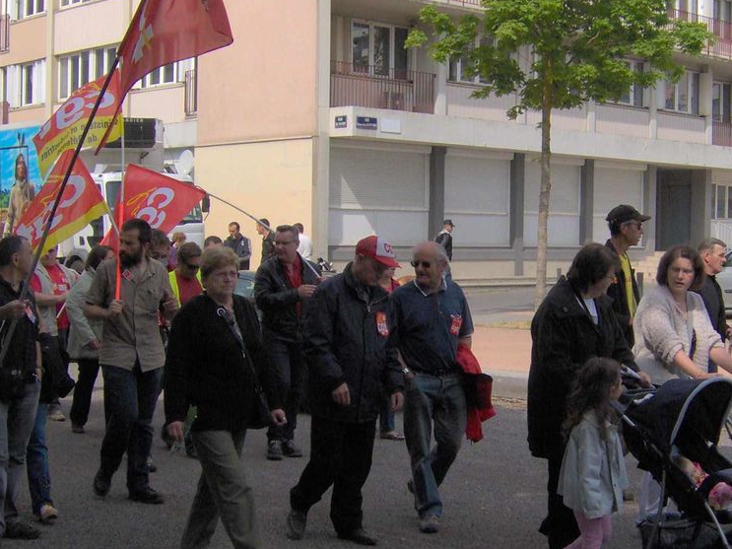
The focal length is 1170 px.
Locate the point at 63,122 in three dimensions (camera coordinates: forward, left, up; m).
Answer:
(9.72, 2.50, 1.25)

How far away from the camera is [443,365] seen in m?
7.24

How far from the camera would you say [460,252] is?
108 feet

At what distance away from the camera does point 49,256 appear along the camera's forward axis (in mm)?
10266

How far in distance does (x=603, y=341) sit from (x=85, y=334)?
5233 mm

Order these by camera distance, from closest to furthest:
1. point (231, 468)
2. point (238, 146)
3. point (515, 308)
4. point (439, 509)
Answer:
point (231, 468) → point (439, 509) → point (515, 308) → point (238, 146)

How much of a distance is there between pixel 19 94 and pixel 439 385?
128 ft

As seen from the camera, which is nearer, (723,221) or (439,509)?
(439,509)

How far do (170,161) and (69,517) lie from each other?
27307 mm

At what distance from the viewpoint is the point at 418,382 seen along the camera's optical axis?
7.22 m

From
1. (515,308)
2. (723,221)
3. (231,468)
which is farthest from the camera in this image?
(723,221)

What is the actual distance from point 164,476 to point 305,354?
2.48 m

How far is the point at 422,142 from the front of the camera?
30777mm

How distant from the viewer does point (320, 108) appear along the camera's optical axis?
29505 mm

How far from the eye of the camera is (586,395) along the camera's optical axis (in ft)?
18.9

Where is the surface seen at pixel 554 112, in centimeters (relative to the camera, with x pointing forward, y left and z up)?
(3460, -556, 477)

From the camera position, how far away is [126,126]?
24.9 metres

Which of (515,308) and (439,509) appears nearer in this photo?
(439,509)

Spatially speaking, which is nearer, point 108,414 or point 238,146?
point 108,414

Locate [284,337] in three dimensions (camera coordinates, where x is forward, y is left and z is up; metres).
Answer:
(9.28, 0.65, -0.50)

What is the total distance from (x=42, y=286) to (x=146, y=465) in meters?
1.56

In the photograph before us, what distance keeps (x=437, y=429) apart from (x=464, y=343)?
56 cm

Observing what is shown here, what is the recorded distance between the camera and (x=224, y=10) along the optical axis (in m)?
7.98
